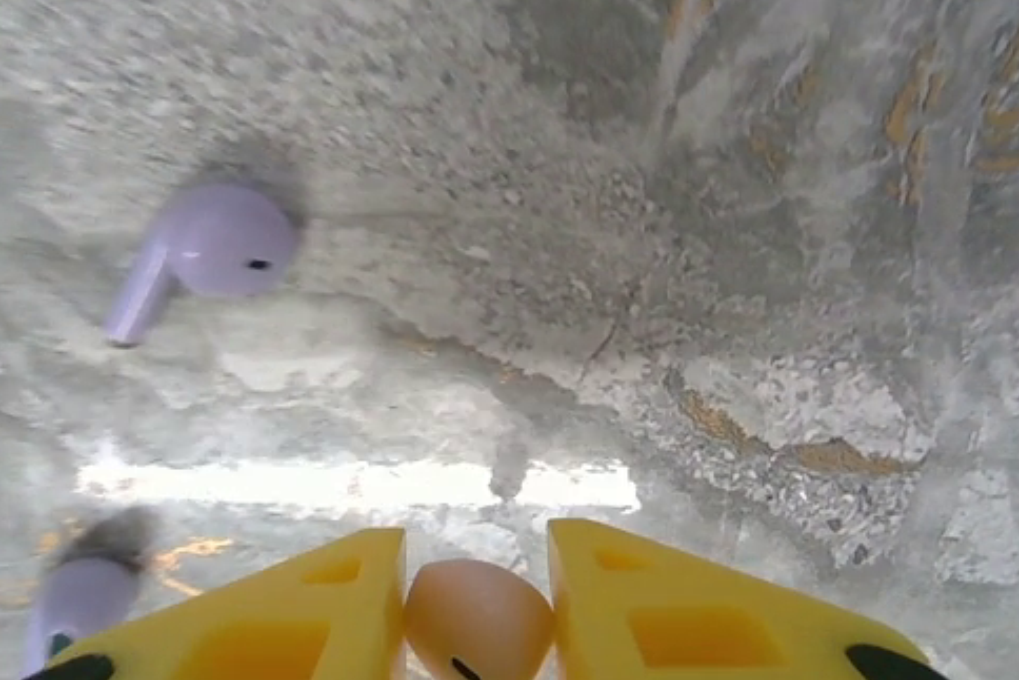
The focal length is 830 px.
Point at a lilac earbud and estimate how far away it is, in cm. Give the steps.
Location: (220, 241)
Opposite edges: (169, 203), (206, 295)
Size in pixels = sqrt((206 - 169)^2 + (295 - 203)^2) = 99 px
Actual size: about 1.4 cm
Depth = focal length * actual size / size in pixels = 830 * 1.4 / 99 = 11.7 cm
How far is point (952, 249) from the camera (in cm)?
11.1
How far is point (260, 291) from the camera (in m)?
0.120
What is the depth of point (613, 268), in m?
0.115
